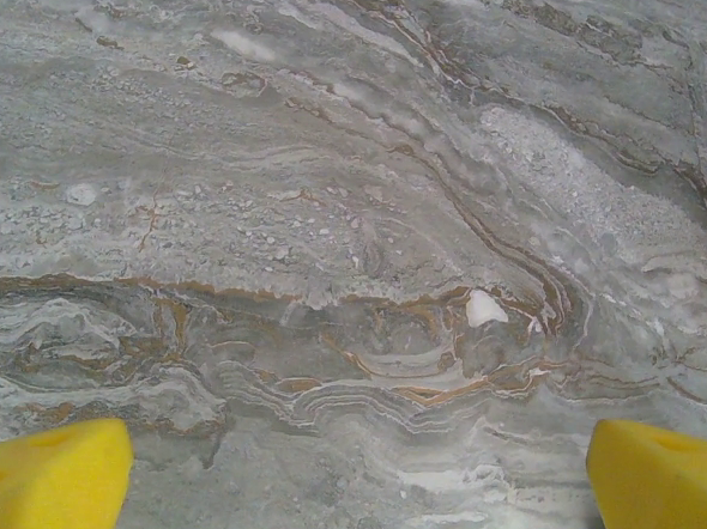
Prompt: How far from the camera would you say the spot at (284, 128) is (inches)? Answer in a sentence.
Response: The range from the camera to the spot at (284, 128) is 9.0 in.

Prompt: Of the two, the spot at (328, 216) and the spot at (12, 486), which is closest to the camera? Answer in a sentence.
Response: In this photo, of the spot at (328, 216) and the spot at (12, 486), the one closer to the camera is the spot at (12, 486).

Prompt: From this vantage point, how far off is the spot at (692, 302) (inches)? Answer in a sentence.
Response: The z-distance from the camera to the spot at (692, 302) is 10.3 in.

Prompt: What is the depth value of the spot at (242, 511) (inches)? Answer in a sentence.
Response: Along the camera's viewing axis, the spot at (242, 511) is 6.2 in out.

Prompt: Which is farther away in this picture, the spot at (23, 150) or the spot at (587, 54)? Answer in a sentence.
Response: From the camera's viewpoint, the farther of the spot at (23, 150) and the spot at (587, 54) is the spot at (587, 54).

Prompt: how far is it the spot at (587, 54) to the spot at (23, 150)
Report lengths in inches. Answer in a sentence.
Response: A straight line from the spot at (587, 54) to the spot at (23, 150) would be 13.6 in long.

Prompt: How far would I have to move to get from the spot at (692, 302) to the spot at (328, 216) in a straight line (inches)? Answer in a sentence.
Response: The distance of the spot at (692, 302) from the spot at (328, 216) is about 8.3 in.

